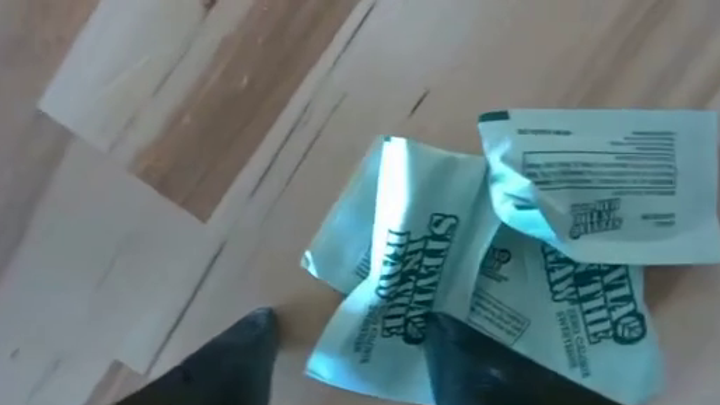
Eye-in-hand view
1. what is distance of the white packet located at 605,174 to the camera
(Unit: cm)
It's 9.4 cm away.
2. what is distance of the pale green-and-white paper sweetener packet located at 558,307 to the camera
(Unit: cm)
It's 10.1 cm away.
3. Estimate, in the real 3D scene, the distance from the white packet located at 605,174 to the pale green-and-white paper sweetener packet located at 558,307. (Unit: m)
Best guess: 0.030 m.
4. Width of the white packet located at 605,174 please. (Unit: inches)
Around 1.2 in, I'd say.
